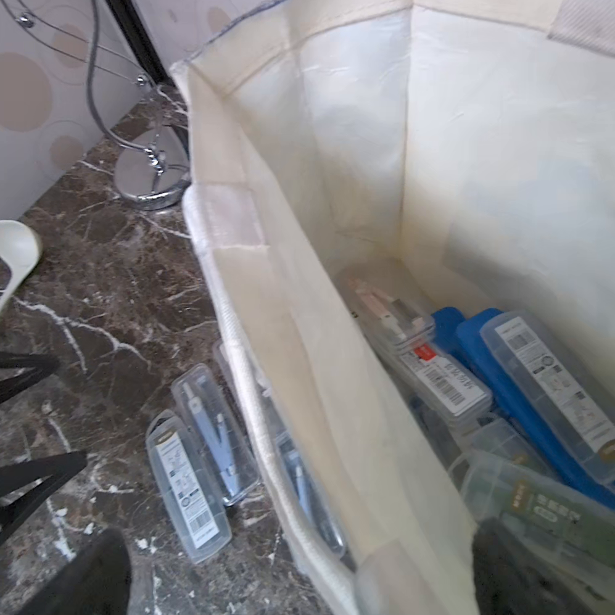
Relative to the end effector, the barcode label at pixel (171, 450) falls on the left.
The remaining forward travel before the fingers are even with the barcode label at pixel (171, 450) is 24.5 centimeters.
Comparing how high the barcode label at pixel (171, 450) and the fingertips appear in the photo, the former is higher.
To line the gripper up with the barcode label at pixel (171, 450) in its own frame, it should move 12.9 centimeters left and 21.1 centimeters down.
